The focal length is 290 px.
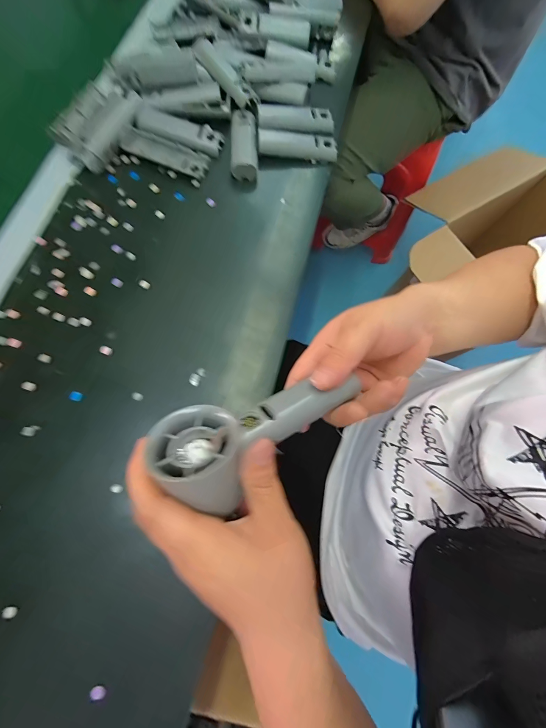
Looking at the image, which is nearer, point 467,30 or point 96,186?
point 96,186

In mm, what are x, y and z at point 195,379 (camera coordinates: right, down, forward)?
(-78, 16, 296)

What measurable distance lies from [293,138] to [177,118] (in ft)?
0.50

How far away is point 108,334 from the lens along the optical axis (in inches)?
11.96

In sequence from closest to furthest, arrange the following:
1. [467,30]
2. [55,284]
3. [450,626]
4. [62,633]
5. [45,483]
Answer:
1. [450,626]
2. [45,483]
3. [55,284]
4. [62,633]
5. [467,30]

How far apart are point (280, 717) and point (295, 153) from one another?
54.0cm

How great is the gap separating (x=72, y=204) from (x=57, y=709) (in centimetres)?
53.7

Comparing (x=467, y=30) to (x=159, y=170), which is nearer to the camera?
(x=159, y=170)

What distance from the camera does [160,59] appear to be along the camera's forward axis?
0.38 m

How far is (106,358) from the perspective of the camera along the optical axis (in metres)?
0.30

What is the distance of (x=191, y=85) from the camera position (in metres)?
0.39

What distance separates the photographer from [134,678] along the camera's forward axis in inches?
13.43

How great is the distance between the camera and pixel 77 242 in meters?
0.33

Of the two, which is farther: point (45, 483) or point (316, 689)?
point (45, 483)

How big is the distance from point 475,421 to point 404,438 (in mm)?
91

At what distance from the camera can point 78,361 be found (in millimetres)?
292

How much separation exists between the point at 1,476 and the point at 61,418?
0.215ft

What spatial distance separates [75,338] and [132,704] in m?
0.40

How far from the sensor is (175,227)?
349 mm

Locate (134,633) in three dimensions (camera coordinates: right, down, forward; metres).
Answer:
(-0.179, 0.349, 0.377)

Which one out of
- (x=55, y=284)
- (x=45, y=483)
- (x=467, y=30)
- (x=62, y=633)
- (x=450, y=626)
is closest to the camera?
(x=450, y=626)

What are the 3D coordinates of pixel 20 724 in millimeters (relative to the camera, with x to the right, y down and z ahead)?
(-235, 335, 271)

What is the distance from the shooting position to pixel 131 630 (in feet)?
1.24
